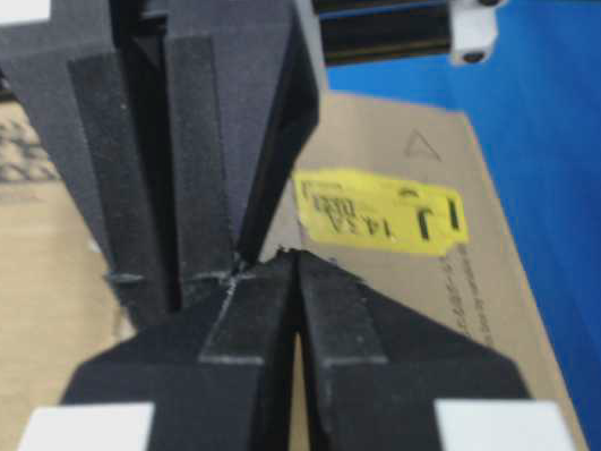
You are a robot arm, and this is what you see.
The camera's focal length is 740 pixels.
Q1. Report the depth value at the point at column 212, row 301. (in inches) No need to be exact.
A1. 5

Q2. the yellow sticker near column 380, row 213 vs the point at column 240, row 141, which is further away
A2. yellow sticker near column 380, row 213

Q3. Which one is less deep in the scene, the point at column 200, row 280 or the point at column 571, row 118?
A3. point at column 200, row 280

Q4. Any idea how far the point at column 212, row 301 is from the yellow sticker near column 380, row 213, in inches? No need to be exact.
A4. 5

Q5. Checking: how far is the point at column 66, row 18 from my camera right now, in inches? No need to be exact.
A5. 6

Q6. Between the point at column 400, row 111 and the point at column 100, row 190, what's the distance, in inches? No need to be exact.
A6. 7

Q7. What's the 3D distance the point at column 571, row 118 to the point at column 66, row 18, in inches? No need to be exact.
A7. 16

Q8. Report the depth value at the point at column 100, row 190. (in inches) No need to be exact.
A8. 6

